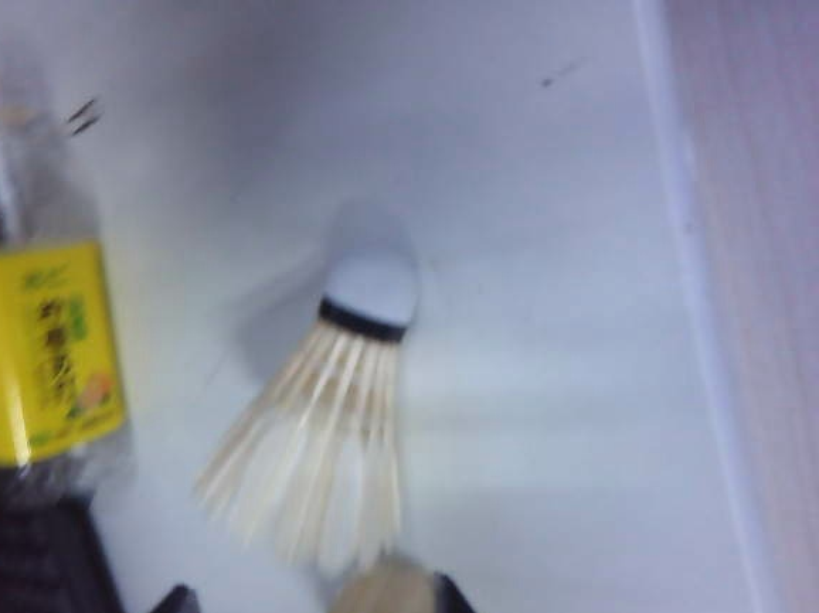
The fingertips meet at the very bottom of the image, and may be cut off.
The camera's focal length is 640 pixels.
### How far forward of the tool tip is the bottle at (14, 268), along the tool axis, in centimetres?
17 centimetres

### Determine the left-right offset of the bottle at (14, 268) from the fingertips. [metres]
0.13 metres left

